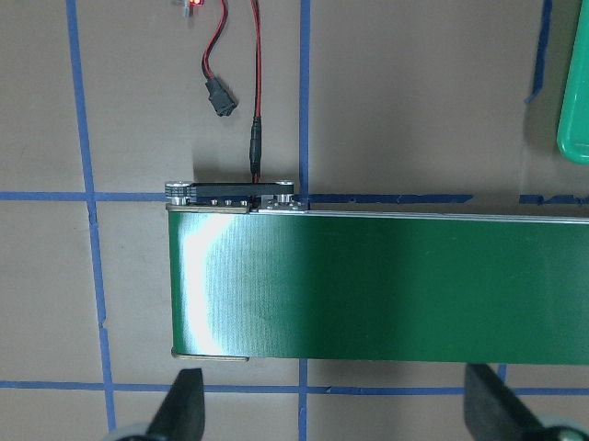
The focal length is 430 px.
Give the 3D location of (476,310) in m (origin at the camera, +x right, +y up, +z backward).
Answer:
(0.176, -0.087, -0.420)

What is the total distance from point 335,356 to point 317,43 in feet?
1.057

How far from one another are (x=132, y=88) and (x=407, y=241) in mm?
325

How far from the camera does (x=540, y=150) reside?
0.460 m

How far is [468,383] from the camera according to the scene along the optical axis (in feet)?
0.461

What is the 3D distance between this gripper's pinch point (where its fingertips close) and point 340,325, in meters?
0.272

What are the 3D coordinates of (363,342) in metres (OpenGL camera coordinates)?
(0.066, -0.121, -0.429)

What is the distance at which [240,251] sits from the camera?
41.4 cm

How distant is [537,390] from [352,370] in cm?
22.9

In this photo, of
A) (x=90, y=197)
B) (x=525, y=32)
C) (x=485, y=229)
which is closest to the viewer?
(x=485, y=229)

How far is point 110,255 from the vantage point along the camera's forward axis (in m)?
0.494

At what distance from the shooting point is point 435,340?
42.7cm

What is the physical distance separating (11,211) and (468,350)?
0.520 metres

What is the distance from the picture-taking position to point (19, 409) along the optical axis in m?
0.539

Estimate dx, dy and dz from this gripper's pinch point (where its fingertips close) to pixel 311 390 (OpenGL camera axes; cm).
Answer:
(0.5, -14.9, -36.5)

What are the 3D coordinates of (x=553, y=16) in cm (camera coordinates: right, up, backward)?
(26.1, 20.9, -43.2)

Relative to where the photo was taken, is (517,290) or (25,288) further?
(25,288)

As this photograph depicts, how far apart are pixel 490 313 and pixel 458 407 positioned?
0.175 m

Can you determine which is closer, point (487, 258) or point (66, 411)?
point (487, 258)

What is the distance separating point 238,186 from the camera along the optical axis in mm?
419

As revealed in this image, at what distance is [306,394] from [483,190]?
0.320m

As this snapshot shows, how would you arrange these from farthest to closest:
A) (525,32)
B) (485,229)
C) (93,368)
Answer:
(93,368) → (525,32) → (485,229)

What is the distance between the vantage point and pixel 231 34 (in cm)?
44.0

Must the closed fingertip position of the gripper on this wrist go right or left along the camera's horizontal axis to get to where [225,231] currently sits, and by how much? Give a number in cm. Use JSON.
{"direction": "left", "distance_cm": 8.1}

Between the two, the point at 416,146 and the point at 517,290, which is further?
the point at 416,146

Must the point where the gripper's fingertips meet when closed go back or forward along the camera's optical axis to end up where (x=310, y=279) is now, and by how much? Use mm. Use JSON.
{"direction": "forward", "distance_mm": 258}

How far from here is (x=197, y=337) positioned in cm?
43.2
